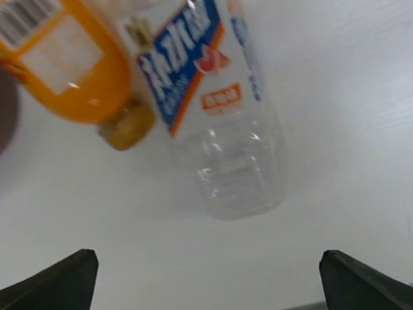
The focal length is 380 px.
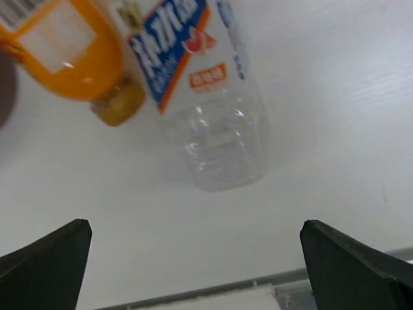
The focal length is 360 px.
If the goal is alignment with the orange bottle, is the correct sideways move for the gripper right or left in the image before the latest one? Left.
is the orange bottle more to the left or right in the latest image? Left.
